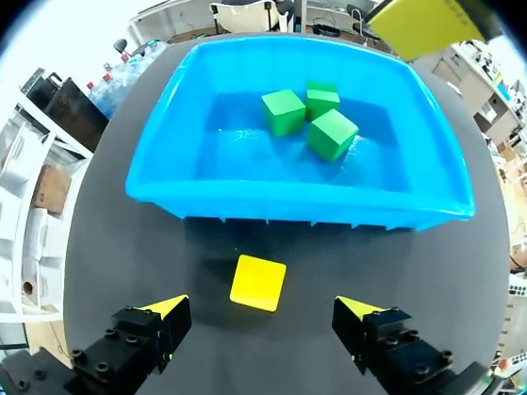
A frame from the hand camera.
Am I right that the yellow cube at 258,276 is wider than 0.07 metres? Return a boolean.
false
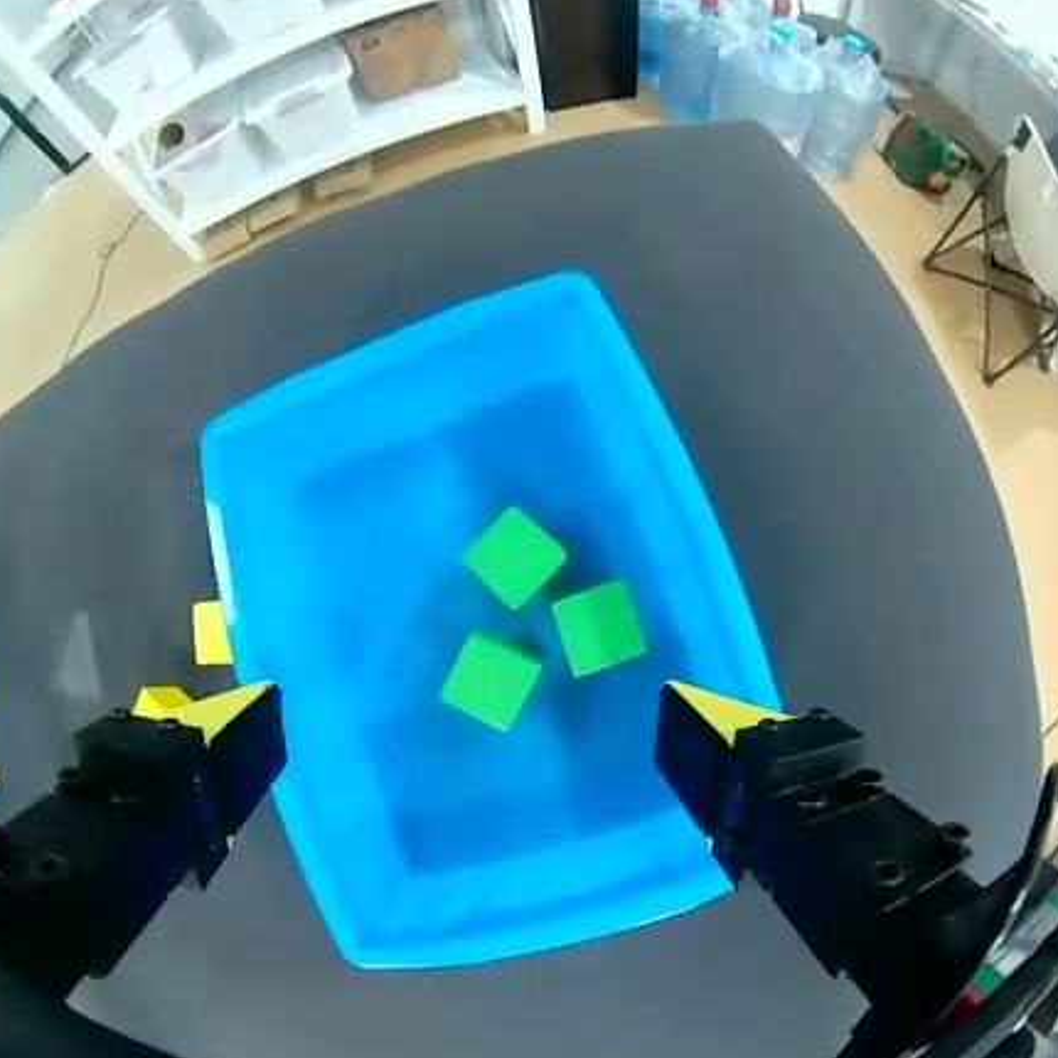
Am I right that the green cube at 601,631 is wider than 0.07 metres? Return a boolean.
false
